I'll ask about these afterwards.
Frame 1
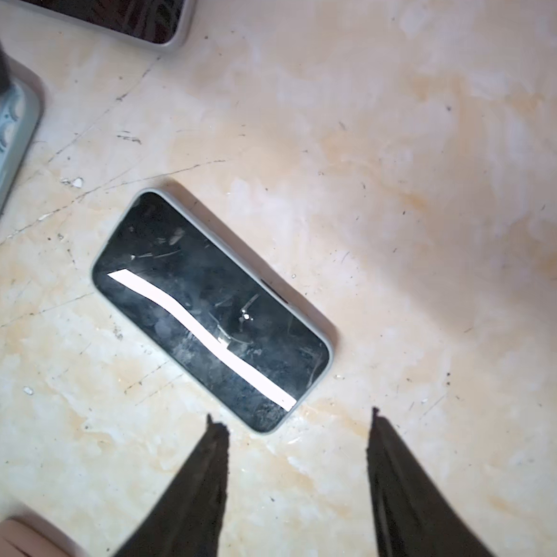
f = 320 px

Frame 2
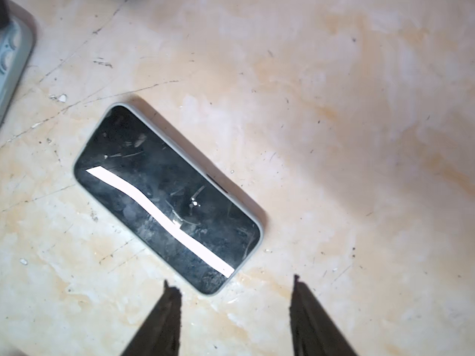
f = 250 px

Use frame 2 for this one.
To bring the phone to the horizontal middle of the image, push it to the right.
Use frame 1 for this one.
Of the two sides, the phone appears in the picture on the left.
